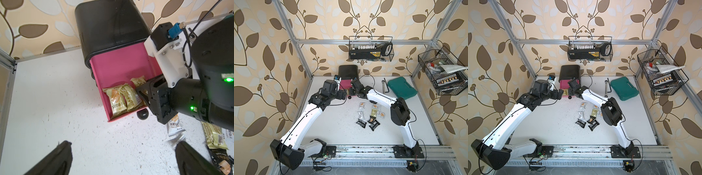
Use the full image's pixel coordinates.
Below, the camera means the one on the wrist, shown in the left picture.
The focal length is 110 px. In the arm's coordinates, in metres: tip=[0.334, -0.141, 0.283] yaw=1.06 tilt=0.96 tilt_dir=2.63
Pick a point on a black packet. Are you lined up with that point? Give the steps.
Black packet: pixel (219, 154)
Where the gripper would land, going straight down: (124, 146)
Error right in the picture ≈ 0.272 m
Error up in the picture ≈ -0.019 m
Picture right, in the arm's axes = (cos(yaw), sin(yaw)) = (cos(1.06), sin(1.06)) = (0.489, 0.872)
Picture up, in the arm's axes = (-sin(yaw), cos(yaw)) = (-0.872, 0.489)
Move = error right * picture right + error up * picture up = 0.272 * (0.489, 0.872) + (-0.019) * (-0.872, 0.489) = (0.150, 0.228) m
Target = tip + move = (0.334, -0.141) + (0.150, 0.228) = (0.484, 0.087) m
Length of the move = sqrt(0.150^2 + 0.228^2) = 0.273 m
Lined up (within 0.02 m)? 0.273 >= 0.02, so no
